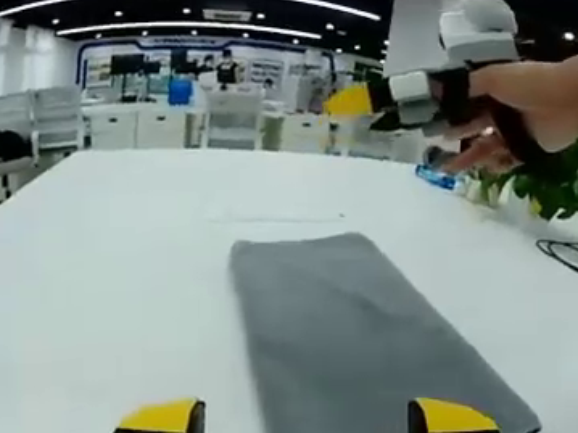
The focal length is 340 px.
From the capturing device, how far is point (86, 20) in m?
5.05

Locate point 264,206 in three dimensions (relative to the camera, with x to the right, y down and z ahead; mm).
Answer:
(-44, -18, 623)

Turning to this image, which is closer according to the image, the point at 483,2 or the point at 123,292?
the point at 483,2

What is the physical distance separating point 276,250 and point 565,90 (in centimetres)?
38.3

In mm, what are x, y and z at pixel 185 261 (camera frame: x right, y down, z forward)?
(-128, 54, 410)

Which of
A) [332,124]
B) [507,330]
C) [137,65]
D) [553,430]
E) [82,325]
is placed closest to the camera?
[553,430]

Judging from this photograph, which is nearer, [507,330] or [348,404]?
[348,404]

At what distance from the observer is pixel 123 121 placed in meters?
2.43

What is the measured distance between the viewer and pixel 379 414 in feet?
0.72

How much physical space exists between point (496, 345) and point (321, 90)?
3581 millimetres

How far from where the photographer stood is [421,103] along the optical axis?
0.27 metres

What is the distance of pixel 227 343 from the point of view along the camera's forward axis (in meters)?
0.28

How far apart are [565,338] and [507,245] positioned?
12.68 inches

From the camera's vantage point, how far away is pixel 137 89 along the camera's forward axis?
512.2 centimetres

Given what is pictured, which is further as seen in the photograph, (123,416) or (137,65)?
(137,65)

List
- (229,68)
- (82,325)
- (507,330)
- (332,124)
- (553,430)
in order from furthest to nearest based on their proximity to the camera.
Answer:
(229,68)
(332,124)
(507,330)
(82,325)
(553,430)

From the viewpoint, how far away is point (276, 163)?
3.206 feet

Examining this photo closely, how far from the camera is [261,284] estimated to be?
38.0cm

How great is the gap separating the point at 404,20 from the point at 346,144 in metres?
2.02

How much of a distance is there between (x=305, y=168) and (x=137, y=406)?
2.685 feet

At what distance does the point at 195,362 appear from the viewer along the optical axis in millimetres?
257

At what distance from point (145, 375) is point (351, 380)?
169 mm

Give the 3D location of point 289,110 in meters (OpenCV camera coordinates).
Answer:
(-0.013, -0.976, 3.051)
